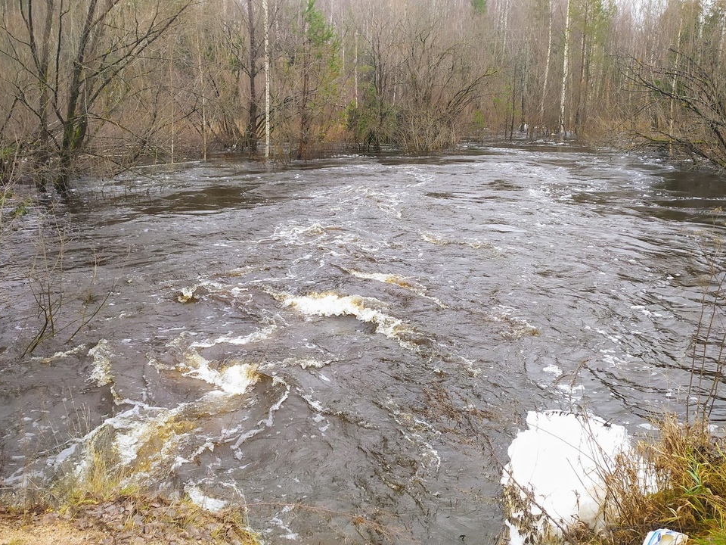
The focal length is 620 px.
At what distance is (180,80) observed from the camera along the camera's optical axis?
71.0 ft

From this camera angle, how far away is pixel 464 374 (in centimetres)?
643

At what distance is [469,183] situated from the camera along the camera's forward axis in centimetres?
1815

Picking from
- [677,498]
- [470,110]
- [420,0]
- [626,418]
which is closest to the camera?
[677,498]

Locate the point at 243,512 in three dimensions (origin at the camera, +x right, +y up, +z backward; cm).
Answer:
(-84, -169, -434)

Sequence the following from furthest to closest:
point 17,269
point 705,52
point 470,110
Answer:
point 470,110 → point 705,52 → point 17,269

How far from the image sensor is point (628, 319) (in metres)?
7.87

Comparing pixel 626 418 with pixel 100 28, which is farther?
pixel 100 28

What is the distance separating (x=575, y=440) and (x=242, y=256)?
7085mm

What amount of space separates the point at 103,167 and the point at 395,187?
25.4 feet

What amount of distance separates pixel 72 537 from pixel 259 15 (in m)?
26.1

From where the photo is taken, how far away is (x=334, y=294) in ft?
28.6

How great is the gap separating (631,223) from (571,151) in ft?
50.0

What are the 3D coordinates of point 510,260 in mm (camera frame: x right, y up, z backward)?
(2486, 212, -10488)

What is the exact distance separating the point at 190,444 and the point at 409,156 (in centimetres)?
2138

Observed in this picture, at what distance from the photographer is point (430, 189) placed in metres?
17.1

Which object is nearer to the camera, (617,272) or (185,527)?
(185,527)

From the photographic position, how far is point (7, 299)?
8.26 metres

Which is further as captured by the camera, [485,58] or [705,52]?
[485,58]

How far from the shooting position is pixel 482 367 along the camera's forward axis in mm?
6576

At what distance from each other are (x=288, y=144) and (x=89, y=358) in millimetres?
18858

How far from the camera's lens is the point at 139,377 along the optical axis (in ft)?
20.8

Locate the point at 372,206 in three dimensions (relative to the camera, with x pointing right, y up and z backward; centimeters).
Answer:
(23, 159, -1485)
